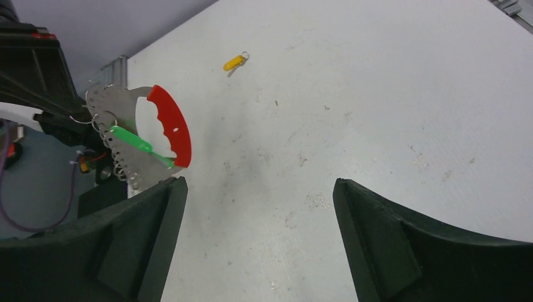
forward gap from the fingertips along the gripper's pointing direction to the green-tagged key: 122 millimetres
the green-tagged key lateral offset relative to the gripper: 147 millimetres left
